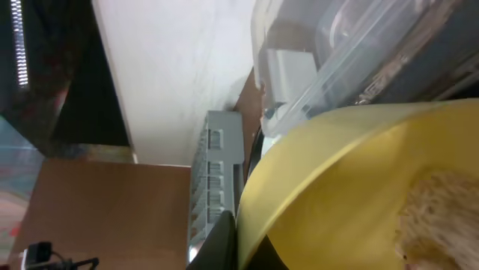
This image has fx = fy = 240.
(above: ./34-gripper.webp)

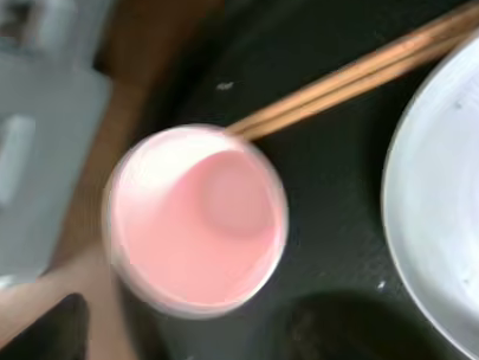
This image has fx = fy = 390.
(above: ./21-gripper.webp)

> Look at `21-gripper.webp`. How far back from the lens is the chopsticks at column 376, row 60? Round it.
22 cm
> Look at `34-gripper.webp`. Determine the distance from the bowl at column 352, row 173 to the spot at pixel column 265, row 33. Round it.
23 cm
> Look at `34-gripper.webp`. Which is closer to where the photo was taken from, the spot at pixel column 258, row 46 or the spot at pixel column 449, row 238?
the spot at pixel column 449, row 238
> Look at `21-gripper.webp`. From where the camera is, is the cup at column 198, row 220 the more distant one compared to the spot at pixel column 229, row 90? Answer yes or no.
no
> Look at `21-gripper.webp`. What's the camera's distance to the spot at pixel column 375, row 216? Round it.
23 cm
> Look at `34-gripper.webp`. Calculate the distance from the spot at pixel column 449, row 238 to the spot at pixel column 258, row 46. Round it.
25 cm
